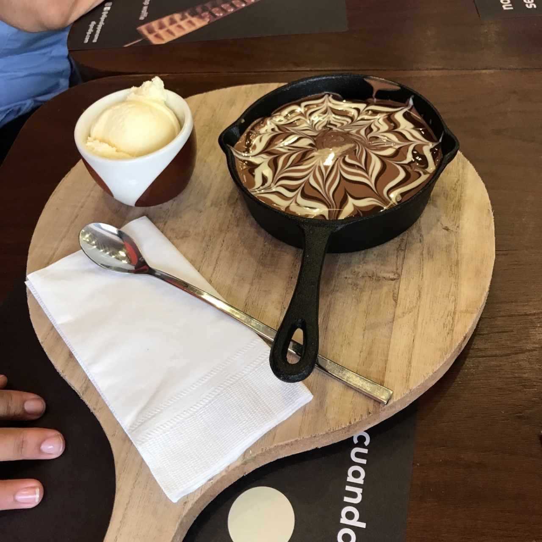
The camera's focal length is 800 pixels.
Input: Determine the length of the metal spoon.
(1) 15.5 inches (2) 1.9 inches (3) 3.8 inches (4) 7.7 inches
Output: 4
Input: I need the width of the brown and white bowl located at 146,167.
(1) 1.3 inches (2) 0.6 inches (3) 5.9 inches (4) 2.7 inches
Output: 4
Input: Grasp planning: width of the folded napkin located at 167,362?
(1) 3.6 inches (2) 1.9 inches (3) 1.0 inches
Output: 1
Input: dist the vanilla ice cream scoop located at 135,123 to the chocolate dessert in skillet located at 337,156?
(1) 4.6 inches (2) 2.2 inches
Output: 1
